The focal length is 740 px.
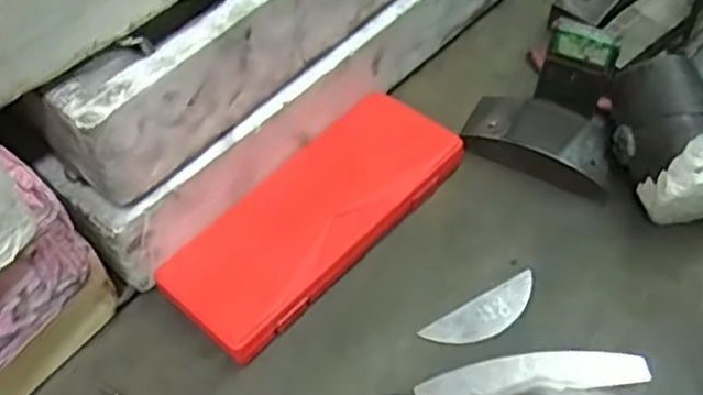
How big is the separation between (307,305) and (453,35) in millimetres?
331

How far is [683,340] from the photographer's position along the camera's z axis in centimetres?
53.6

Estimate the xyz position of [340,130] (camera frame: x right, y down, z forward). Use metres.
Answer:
(-0.009, -0.056, 0.620)

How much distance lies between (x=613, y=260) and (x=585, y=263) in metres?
0.021

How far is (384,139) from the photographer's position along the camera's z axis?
619 mm

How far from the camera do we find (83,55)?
43.6 cm

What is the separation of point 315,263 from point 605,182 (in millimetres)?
235

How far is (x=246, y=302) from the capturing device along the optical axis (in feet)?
1.756

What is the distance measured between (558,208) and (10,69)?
1.348 feet

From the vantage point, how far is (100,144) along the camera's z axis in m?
0.444

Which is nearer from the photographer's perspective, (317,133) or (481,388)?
(481,388)

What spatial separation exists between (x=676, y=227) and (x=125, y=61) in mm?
421

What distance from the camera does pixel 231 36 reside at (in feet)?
1.576

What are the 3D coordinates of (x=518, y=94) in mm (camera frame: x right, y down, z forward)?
(157, -97, 714)

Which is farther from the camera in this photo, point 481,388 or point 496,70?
point 496,70

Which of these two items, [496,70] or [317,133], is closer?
[317,133]

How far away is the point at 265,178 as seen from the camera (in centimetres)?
59.2

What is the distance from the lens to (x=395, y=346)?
0.543 meters

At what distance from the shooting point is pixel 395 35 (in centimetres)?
62.7

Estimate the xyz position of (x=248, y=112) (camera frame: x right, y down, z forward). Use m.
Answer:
(-0.075, -0.061, 0.538)

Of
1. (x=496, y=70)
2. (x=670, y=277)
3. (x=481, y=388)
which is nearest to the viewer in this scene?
(x=481, y=388)

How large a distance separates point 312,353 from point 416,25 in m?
0.295

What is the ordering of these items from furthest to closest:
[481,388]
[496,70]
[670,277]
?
1. [496,70]
2. [670,277]
3. [481,388]
